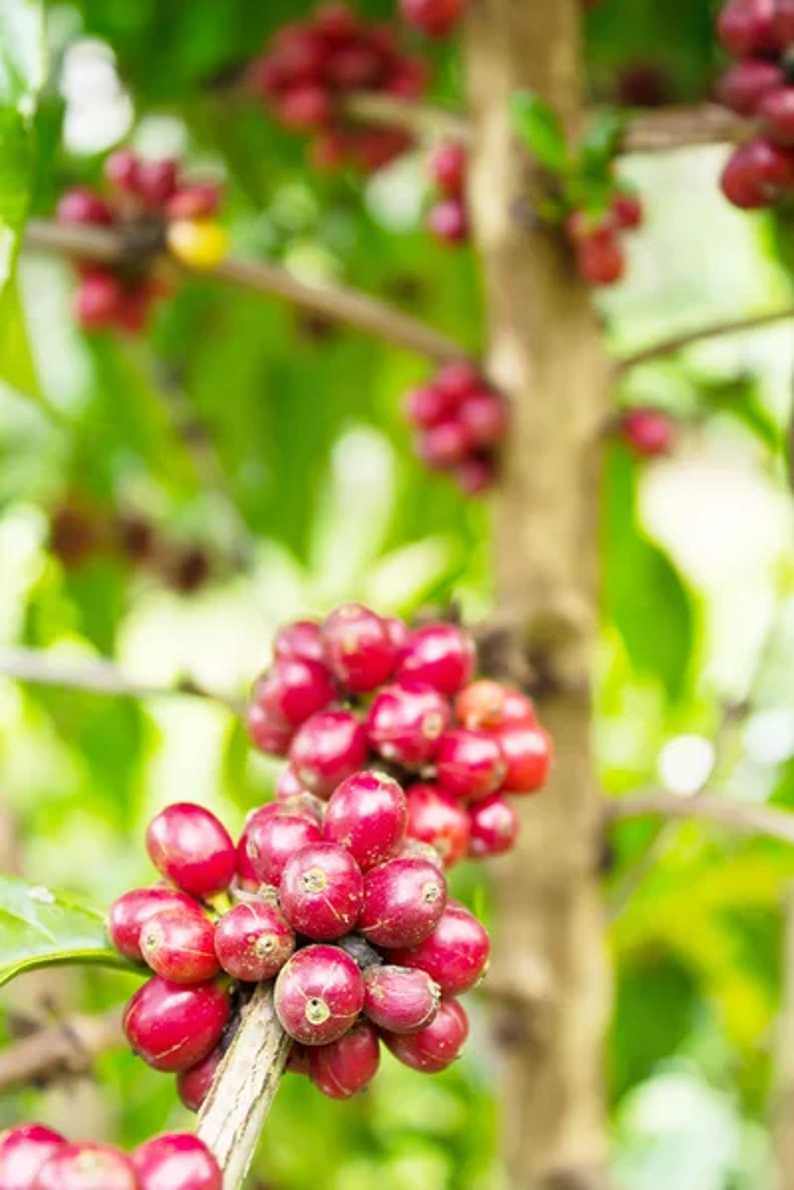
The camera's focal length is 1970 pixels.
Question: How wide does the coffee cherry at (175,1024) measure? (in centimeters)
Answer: 1.3 cm

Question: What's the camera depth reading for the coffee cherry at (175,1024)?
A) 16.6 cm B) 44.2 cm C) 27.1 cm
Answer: C

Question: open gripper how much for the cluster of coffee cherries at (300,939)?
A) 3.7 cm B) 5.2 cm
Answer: B

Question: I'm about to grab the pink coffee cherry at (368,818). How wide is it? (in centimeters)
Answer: 1.1 cm

